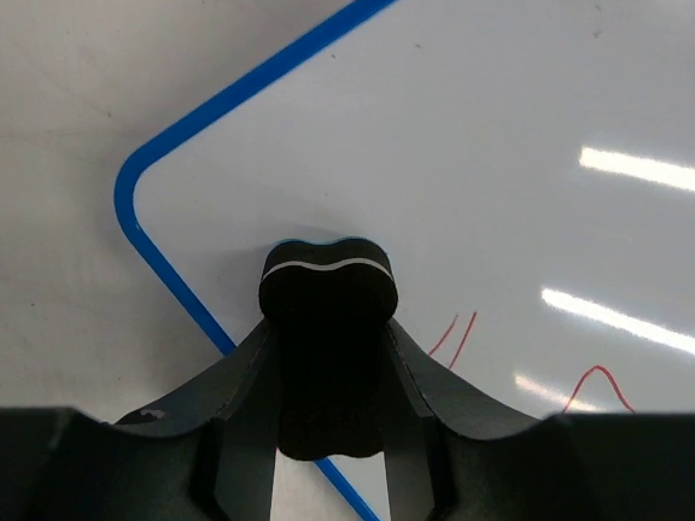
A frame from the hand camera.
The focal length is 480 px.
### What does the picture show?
A gripper's dark jaws are around a black eraser at the edge of a blue-bordered whiteboard with a few red marks on it.

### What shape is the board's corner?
Rounded

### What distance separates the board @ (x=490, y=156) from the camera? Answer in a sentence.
The board @ (x=490, y=156) has a depth from the camera of 14.7 centimeters.

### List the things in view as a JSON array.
["whiteboard with blue border", "black eraser", "gripper jaws", "red marker lines", "light reflections", "pale surface beside the board"]

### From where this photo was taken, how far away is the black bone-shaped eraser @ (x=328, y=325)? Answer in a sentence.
The black bone-shaped eraser @ (x=328, y=325) sits 13.4 centimeters from the camera.

